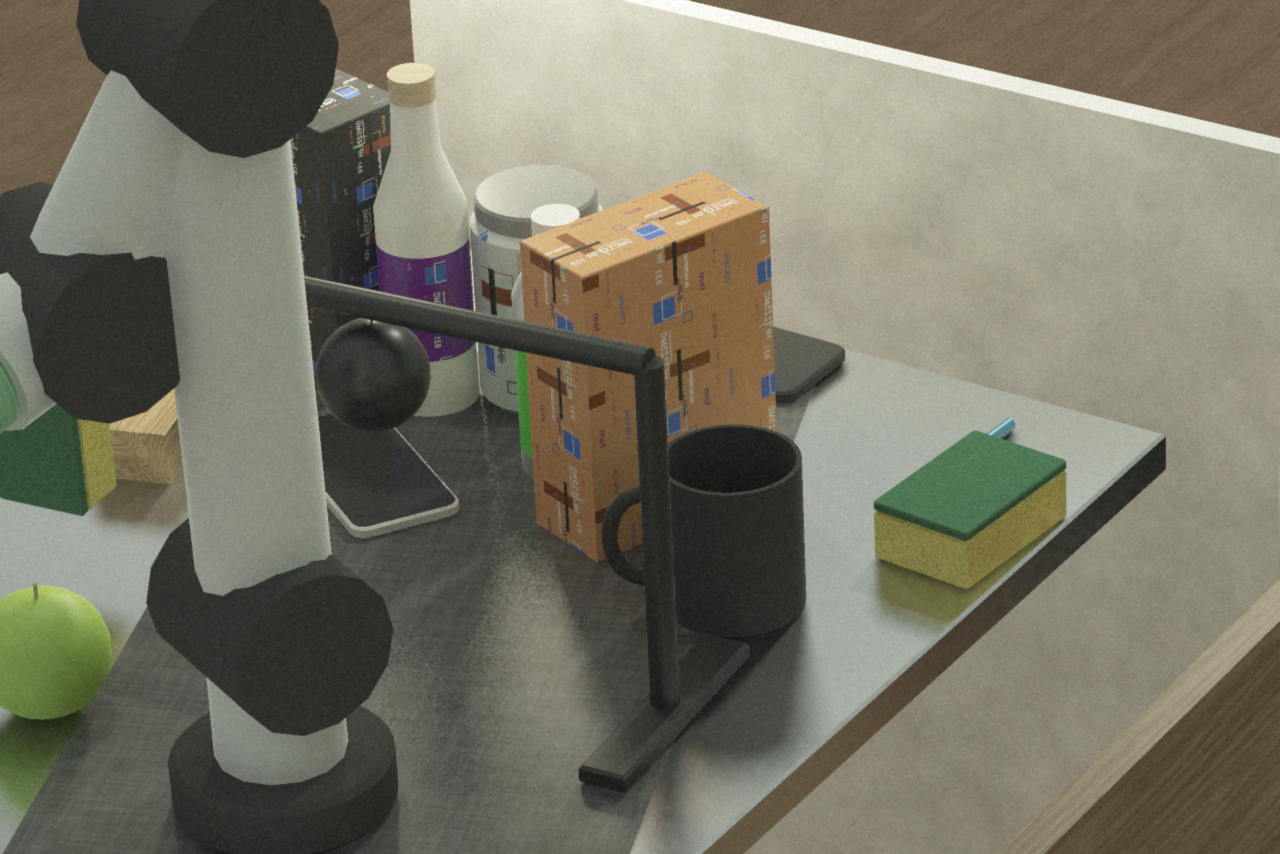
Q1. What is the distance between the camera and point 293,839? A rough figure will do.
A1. 9 ft

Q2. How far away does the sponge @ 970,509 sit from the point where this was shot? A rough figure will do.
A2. 10 ft

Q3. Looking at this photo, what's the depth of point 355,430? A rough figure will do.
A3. 11 ft

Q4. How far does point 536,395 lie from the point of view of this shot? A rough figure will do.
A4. 10 ft

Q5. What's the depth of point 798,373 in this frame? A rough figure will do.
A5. 11 ft

